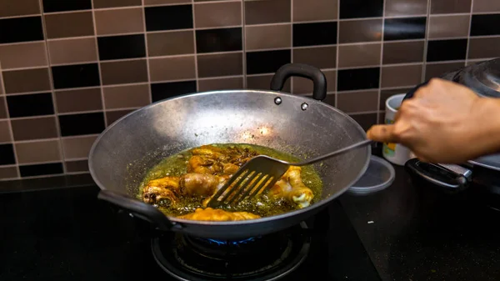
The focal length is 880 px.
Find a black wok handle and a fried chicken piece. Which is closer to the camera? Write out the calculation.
Black wok handle: at (139, 209), depth ~ 104.8 cm
Fried chicken piece: at (218, 215), depth ~ 115.4 cm
Compare the depths: 104.8 < 115.4
Closer to the camera: black wok handle
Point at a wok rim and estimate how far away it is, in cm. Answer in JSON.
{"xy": [256, 219], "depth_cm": 106.7}
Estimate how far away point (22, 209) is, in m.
1.42
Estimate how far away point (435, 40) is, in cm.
150.4
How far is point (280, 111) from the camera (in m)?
1.42
